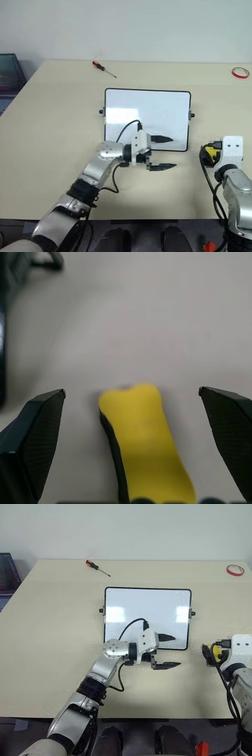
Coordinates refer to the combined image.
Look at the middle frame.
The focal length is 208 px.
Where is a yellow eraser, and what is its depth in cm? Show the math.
Location: (147, 441)
Edge pixels: (121, 456), (172, 440)
Apparent size = √((172 - 121)² + (456 - 440)²) = 53 px
True size ≈ 3.4 cm
Depth = focal length · true size / apparent size = 208 · 3.4 / 53 = 13.3 cm
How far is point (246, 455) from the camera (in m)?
0.071
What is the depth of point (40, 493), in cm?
7.3
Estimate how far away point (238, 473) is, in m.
0.075
